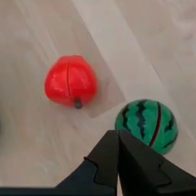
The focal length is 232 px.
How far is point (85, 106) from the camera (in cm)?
28.2
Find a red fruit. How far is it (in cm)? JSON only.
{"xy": [70, 82], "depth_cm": 23.7}
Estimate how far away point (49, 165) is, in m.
0.281
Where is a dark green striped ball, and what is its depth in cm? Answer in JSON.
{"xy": [147, 124], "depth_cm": 20.9}
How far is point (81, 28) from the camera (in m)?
0.297
